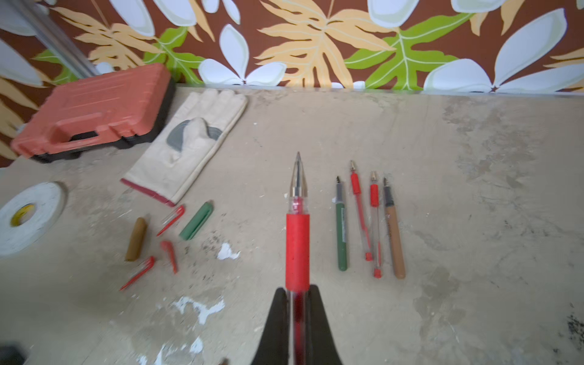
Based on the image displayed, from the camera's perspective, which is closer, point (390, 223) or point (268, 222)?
point (390, 223)

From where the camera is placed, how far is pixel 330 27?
360mm

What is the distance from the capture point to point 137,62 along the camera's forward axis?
0.53 metres

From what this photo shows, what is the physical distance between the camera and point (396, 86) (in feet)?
1.36

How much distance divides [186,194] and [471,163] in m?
0.43

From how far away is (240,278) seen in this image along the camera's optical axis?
0.26 m

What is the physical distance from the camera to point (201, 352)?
227mm

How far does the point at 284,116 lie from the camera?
1.301 ft

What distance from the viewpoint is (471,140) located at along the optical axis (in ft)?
1.02

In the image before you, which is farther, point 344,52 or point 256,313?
point 344,52

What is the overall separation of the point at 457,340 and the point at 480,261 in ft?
0.28

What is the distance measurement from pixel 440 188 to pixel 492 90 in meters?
0.25

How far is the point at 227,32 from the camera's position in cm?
41.3

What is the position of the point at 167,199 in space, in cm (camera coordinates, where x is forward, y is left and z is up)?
(32.0, 19.2, -2.5)

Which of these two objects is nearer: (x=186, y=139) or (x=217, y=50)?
(x=186, y=139)

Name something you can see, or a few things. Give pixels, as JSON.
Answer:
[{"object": "uncapped red-and-clear pen", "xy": [297, 249]}]

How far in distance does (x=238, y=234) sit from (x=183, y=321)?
0.364ft

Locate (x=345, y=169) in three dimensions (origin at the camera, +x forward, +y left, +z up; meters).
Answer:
(0.317, -0.086, 0.018)
